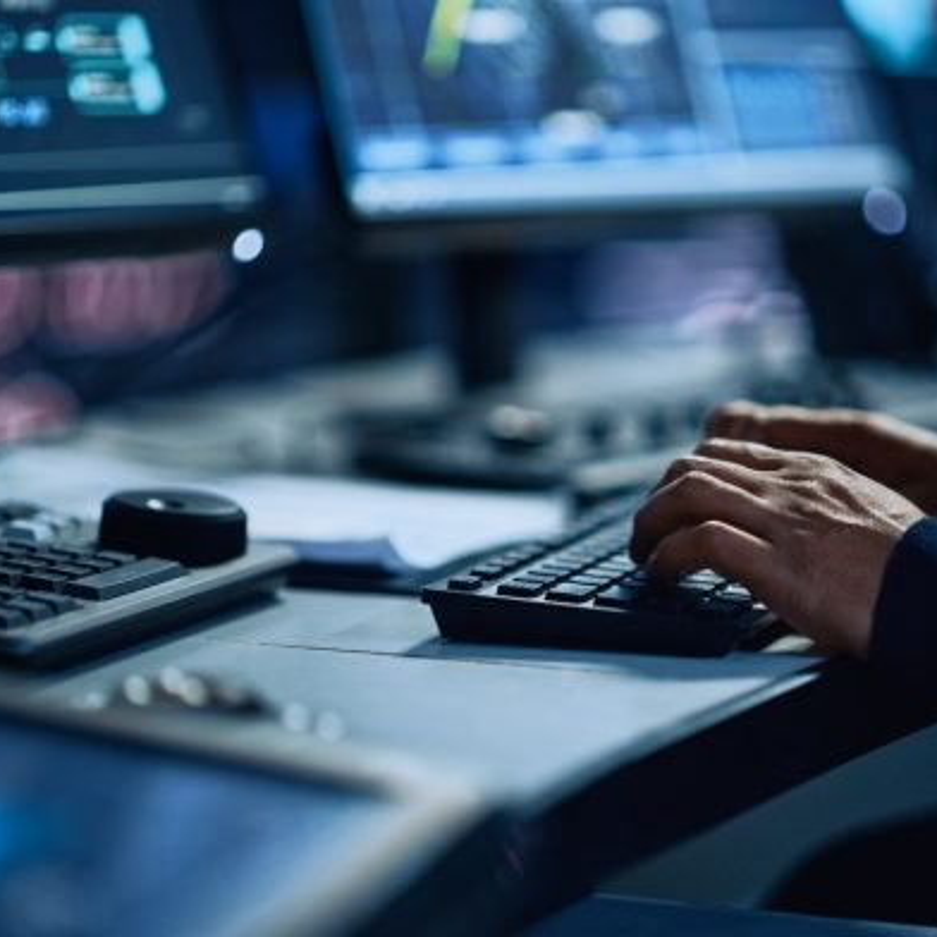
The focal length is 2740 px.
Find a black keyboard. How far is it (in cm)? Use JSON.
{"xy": [593, 598], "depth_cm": 108.5}
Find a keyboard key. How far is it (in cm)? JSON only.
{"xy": [125, 579], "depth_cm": 108.9}
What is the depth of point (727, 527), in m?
1.074
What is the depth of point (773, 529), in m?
1.071
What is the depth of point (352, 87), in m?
1.610
